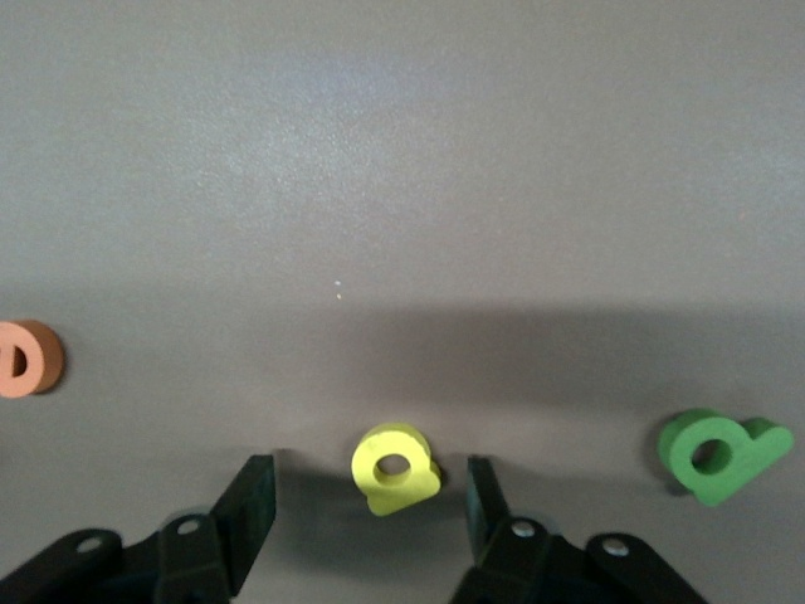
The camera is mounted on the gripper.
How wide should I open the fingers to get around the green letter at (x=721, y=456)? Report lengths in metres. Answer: 0.030
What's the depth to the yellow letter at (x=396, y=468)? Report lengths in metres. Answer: 0.155
